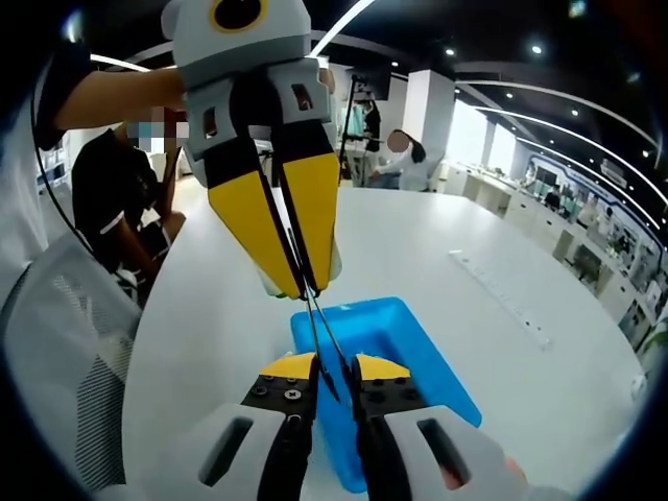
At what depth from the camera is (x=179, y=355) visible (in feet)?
0.59

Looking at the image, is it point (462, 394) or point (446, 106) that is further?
point (446, 106)

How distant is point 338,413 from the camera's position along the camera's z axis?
0.17m

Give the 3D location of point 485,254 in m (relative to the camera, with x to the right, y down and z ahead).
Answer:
(0.378, -0.004, 0.467)

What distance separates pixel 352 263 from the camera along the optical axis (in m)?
0.37

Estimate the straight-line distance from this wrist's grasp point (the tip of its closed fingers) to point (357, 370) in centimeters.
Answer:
3.8

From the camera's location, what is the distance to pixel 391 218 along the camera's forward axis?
56.6 cm

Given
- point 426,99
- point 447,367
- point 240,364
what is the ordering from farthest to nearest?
point 426,99 > point 240,364 > point 447,367

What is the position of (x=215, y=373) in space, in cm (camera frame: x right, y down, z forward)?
(-12.4, 12.1, 17.9)

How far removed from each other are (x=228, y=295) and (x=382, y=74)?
1878 millimetres

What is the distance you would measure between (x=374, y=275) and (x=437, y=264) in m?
0.15

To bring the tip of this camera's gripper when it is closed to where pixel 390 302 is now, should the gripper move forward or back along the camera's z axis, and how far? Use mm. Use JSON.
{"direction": "forward", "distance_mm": 108}

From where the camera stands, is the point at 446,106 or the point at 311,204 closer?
the point at 311,204

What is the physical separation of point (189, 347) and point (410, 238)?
18.17 inches

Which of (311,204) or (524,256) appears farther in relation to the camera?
(524,256)

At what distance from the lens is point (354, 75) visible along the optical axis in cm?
141.6

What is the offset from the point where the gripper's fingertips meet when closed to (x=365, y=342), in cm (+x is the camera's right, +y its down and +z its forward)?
(3.0, 3.8, 11.2)

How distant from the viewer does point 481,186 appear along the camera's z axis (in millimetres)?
2515

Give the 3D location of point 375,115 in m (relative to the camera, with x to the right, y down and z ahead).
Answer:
(0.387, -1.398, 1.862)

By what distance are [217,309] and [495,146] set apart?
617.8 centimetres

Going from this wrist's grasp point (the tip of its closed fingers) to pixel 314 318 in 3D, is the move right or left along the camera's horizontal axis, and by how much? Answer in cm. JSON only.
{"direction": "left", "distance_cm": 2.5}

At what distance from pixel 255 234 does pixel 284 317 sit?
0.689 ft

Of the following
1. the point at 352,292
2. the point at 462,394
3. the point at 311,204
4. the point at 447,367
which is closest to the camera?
the point at 311,204

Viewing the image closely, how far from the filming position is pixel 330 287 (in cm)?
31.6

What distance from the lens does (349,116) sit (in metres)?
1.57

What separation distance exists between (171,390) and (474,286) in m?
0.48

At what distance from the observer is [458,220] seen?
64.0 centimetres
